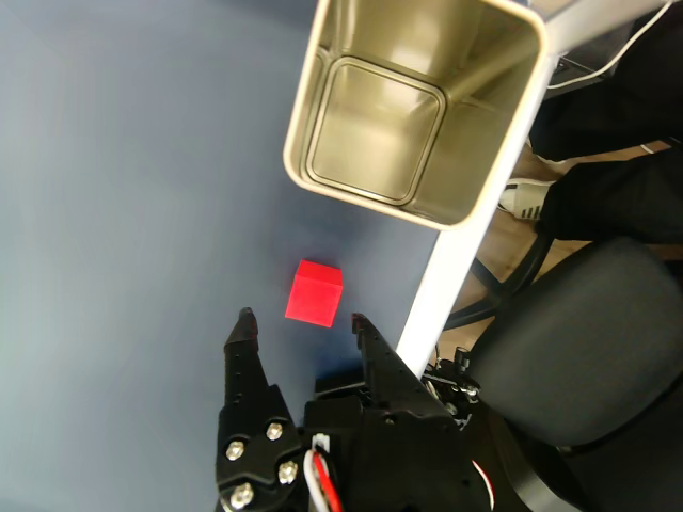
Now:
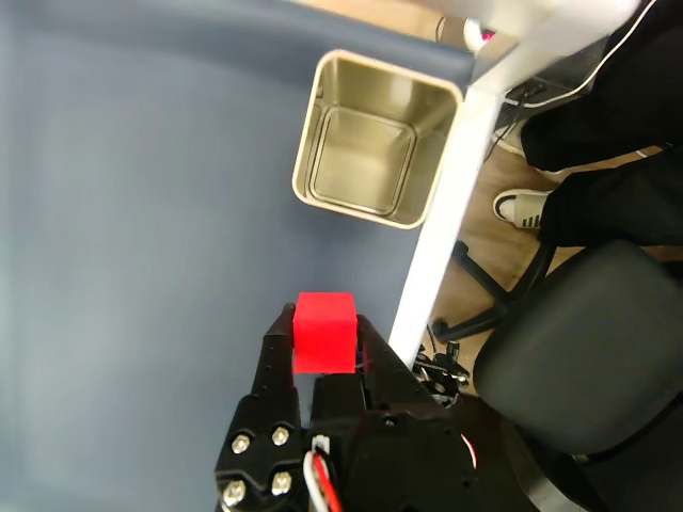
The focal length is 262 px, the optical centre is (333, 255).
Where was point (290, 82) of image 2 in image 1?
[284, 31]
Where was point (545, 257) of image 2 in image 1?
[541, 249]
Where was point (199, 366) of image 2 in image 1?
[172, 376]
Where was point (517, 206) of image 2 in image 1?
[517, 196]
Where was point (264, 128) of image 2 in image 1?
[249, 90]
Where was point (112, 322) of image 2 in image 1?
[66, 325]
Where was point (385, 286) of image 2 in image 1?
[391, 288]
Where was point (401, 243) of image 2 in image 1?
[416, 242]
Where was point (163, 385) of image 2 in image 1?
[132, 396]
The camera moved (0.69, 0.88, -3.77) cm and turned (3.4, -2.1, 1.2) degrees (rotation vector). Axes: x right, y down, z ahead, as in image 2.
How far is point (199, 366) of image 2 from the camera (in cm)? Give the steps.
Same point in image 1: (172, 376)
Lens distortion: small
Without the rotation = (172, 376) rotated by (-3.4, 2.1, -1.2) degrees = (183, 396)
Shift in y = 396 − 366 = 30 px
Pixels from centre = 396 − 255 = 141 px
Depth = (focal length × move down − pixels from centre × move ahead) ÷ shift = (262 × 0.88 − 141 × (-3.77)) ÷ 30 = (230.56 − (-531.57)) ÷ 30 = 762.13 ÷ 30 = 25.4 cm
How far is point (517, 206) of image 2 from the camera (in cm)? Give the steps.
Same point in image 1: (517, 196)
Lens distortion: small
Without the rotation = (517, 196) rotated by (-3.4, 2.1, -1.2) degrees = (528, 207)
Shift in x = 528 − 517 = 11 px
Pixels from centre = 528 − 333 = 195 px
Depth = (focal length × move right − pixels from centre × move ahead) ÷ shift = (262 × 0.69 − 195 × (-3.77)) ÷ 11 = (180.78 − (-735.15)) ÷ 11 = 915.93 ÷ 11 = 83.3 cm
